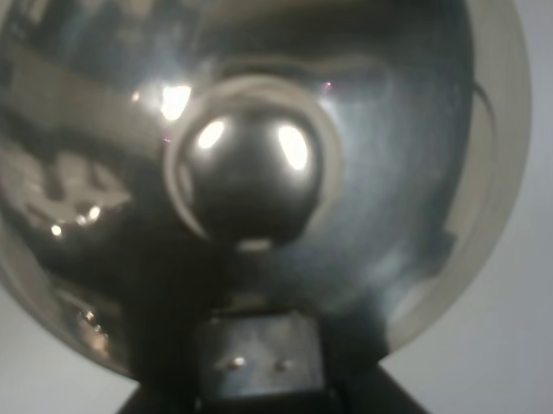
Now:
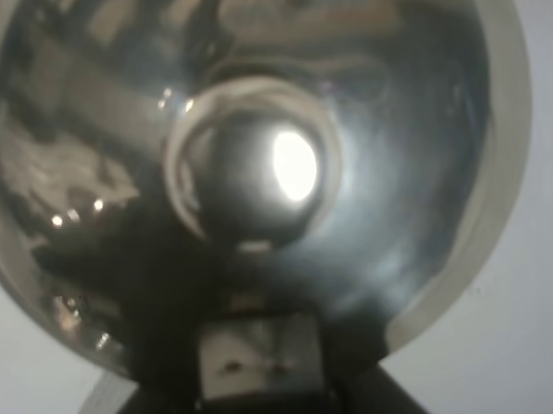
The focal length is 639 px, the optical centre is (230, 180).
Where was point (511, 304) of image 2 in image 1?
out of view
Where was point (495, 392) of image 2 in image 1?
out of view
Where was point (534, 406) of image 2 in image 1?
out of view
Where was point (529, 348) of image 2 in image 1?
out of view
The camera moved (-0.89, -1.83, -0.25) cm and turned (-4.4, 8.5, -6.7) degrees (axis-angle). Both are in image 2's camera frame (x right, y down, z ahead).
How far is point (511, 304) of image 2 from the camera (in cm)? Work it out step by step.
In image 1: out of view, so can't triangulate
Depth by eye ≈ 31.0 cm
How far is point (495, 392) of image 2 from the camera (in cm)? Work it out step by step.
In image 1: out of view, so can't triangulate
Depth by eye ≈ 31.8 cm
